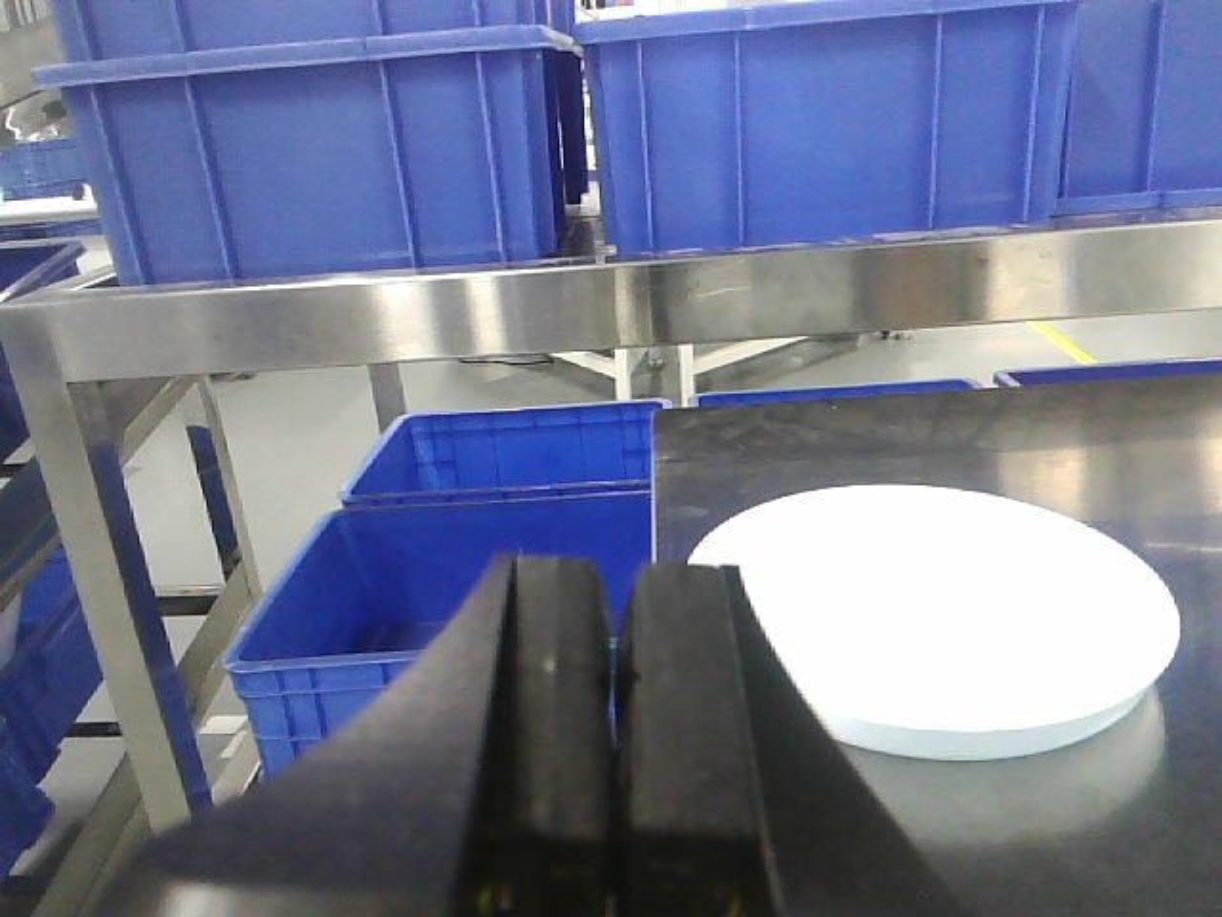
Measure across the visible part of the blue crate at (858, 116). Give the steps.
Real size ≈ 32.3 cm
Edges: (597, 141), (1066, 97)
Apparent size = sqrt((1066 - 597)^2 + (141 - 97)^2) = 471 px
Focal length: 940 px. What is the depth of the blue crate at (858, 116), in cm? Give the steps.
Distance = focal length * real size / apparent size = 940 * 32.3 / 471 = 64.5 cm
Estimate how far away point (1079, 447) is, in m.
0.539
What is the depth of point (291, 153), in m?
0.669
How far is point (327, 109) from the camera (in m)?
0.656
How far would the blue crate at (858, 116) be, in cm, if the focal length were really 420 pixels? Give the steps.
Distance = focal length * real size / apparent size = 420 * 32.3 / 471 = 28.8 cm
